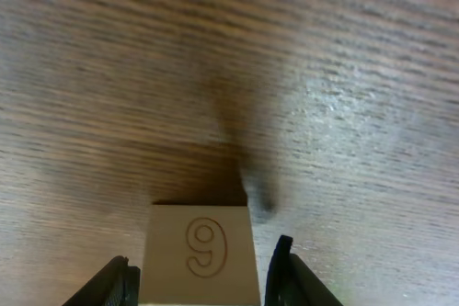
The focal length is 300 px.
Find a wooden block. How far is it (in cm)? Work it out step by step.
Pixel: (200, 293)
Endpoints: (142, 268), (256, 268)
Apparent size = 256 - 142 = 114 px
Real size ≈ 2.9 cm
Distance = focal length · real size / apparent size = 300 · 2.9 / 114 = 7.6 cm
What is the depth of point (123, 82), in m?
0.060
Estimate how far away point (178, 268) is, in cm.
7.6
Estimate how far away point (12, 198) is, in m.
0.093
